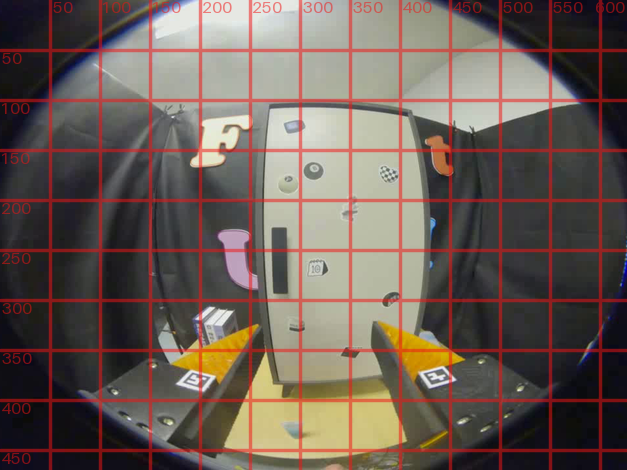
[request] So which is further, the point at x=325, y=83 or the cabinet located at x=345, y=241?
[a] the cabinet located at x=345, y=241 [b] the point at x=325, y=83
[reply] [b] the point at x=325, y=83
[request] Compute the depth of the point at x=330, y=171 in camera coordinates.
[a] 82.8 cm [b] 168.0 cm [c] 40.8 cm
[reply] [c] 40.8 cm
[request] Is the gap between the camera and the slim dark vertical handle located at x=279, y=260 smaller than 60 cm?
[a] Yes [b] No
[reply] [a] Yes
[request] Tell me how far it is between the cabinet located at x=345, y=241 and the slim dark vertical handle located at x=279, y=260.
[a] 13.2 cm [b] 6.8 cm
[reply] [a] 13.2 cm
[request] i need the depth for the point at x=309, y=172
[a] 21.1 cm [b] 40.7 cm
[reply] [b] 40.7 cm
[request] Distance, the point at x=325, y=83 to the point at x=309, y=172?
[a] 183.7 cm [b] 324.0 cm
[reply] [a] 183.7 cm
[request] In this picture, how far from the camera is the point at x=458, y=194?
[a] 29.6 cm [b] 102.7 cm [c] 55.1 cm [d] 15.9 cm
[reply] [b] 102.7 cm
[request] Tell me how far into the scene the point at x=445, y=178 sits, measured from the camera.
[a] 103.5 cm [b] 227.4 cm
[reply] [a] 103.5 cm
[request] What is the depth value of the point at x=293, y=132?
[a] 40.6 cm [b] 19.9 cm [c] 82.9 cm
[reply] [a] 40.6 cm
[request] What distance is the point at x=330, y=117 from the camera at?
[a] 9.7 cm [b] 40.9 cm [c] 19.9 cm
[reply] [b] 40.9 cm
